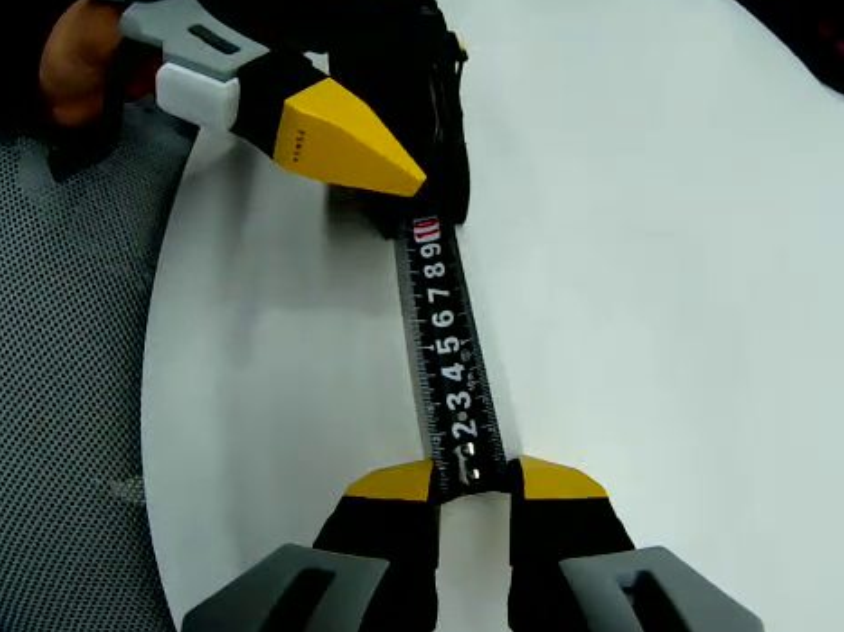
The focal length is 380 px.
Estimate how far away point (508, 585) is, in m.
0.103
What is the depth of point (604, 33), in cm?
22.6
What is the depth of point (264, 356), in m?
0.143
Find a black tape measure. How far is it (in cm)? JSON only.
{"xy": [449, 374], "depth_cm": 11.5}
